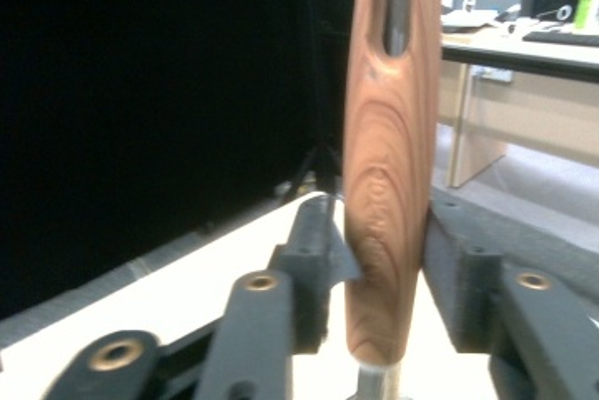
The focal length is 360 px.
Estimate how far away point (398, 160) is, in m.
0.088
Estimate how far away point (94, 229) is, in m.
1.211
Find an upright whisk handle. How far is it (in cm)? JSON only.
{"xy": [386, 192], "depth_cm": 9.1}
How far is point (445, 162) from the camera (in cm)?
201.1
